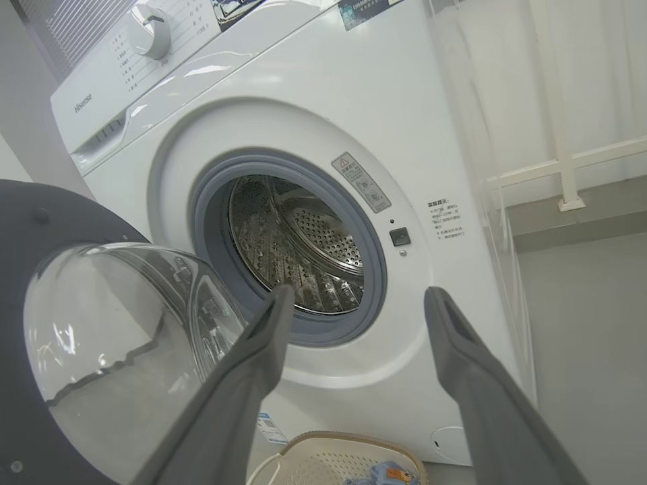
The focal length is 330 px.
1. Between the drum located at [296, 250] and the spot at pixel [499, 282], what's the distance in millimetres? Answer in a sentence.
The vector from the drum located at [296, 250] to the spot at pixel [499, 282] has a length of 548 mm.
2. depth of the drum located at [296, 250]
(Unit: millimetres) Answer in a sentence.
The camera sees the drum located at [296, 250] at a depth of 833 mm.
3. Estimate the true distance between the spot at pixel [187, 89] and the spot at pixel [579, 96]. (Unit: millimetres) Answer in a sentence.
The estimated distance from the spot at pixel [579, 96] to the spot at pixel [187, 89] is 1026 mm.
